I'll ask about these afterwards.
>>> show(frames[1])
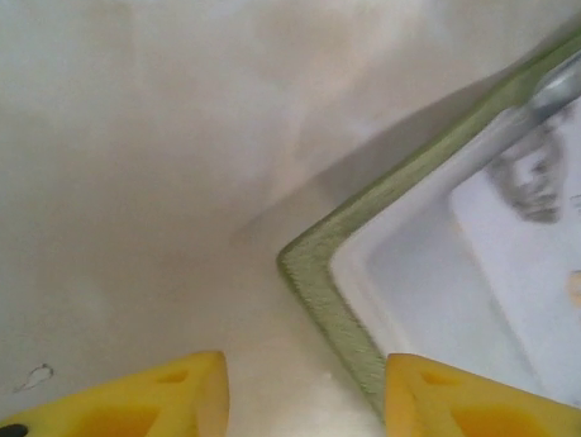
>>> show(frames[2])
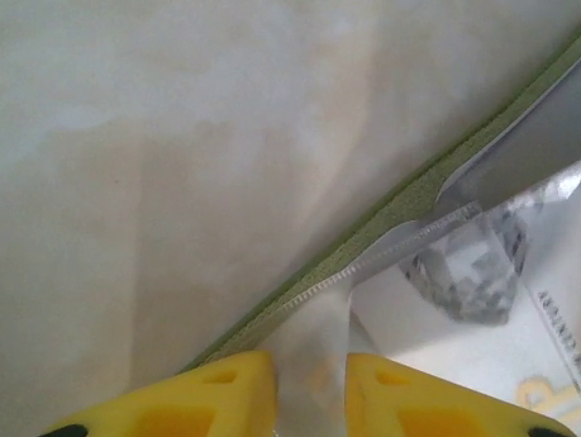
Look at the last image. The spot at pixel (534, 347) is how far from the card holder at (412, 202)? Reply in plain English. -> 37 mm
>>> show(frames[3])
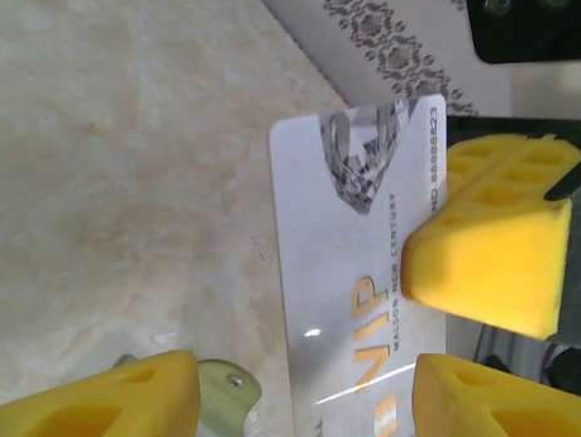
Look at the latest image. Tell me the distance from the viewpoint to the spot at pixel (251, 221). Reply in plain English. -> That's 399 mm.
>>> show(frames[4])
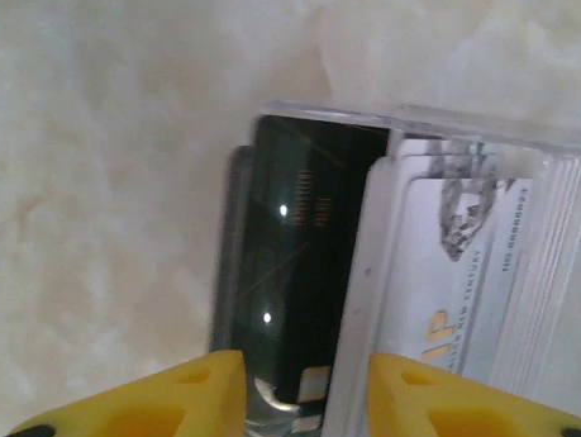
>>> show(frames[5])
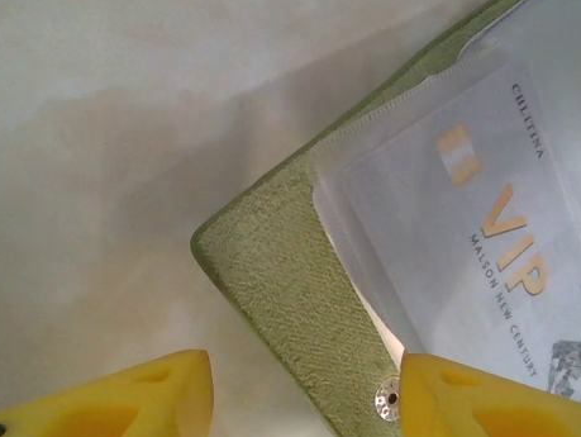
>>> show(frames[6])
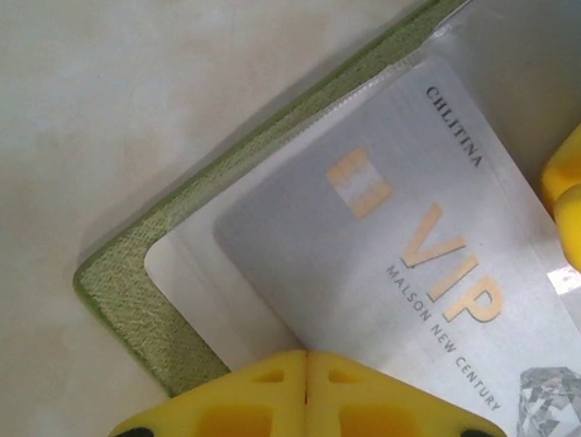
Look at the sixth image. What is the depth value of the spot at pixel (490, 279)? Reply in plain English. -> I'd estimate 102 mm.
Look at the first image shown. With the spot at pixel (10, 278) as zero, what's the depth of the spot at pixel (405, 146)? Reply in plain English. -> I'd say 23 mm.
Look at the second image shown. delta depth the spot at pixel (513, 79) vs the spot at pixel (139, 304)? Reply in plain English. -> By about 28 mm.
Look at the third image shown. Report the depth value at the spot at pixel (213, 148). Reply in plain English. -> It's 418 mm away.
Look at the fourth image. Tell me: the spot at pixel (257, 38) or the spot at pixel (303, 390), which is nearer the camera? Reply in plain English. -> The spot at pixel (303, 390) is nearer.
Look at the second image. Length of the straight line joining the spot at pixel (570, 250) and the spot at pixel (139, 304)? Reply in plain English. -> I'd say 80 mm.
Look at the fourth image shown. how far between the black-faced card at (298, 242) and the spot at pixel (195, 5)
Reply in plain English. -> About 120 mm.
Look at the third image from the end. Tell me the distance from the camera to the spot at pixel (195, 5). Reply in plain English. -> Its depth is about 194 mm.
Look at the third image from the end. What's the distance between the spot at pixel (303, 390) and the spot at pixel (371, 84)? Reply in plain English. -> Close to 103 mm.
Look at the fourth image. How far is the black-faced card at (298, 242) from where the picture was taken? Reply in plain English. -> Maybe 126 mm.
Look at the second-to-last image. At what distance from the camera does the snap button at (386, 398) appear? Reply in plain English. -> That's 119 mm.
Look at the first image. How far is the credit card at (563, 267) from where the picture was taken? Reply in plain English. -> It's roughly 123 mm from the lens.
